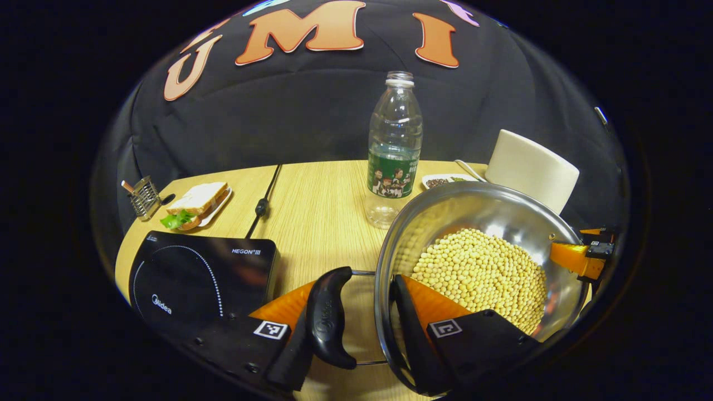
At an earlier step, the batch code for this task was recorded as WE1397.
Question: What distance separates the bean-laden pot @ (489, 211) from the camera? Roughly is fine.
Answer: The distance between the lens and the bean-laden pot @ (489, 211) is 190 mm.

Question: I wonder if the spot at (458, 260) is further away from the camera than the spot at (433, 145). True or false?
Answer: False.

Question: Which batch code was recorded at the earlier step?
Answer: The recorded batch code was WE1397.

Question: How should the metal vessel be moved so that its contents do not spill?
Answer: Keep it level and move slowly.

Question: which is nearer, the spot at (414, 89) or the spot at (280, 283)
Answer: Of the spot at (414, 89) and the spot at (280, 283), the camera is closer to the spot at (280, 283).

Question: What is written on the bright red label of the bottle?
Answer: The label on the bottle is green rather than bright red.

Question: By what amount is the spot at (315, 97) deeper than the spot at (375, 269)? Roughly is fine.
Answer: The offset in depth of the spot at (315, 97) relative to the spot at (375, 269) is 174 mm.

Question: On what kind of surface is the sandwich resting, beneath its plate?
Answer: A light wood-grain tabletop.

